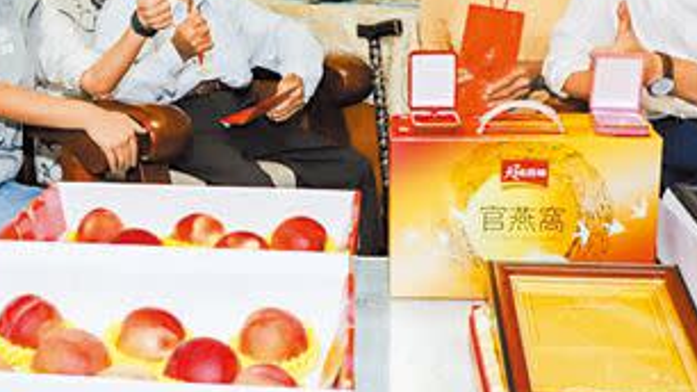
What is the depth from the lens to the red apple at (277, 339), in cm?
111.3
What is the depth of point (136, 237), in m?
1.390
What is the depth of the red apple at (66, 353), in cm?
108.1
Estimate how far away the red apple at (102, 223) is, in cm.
142.1
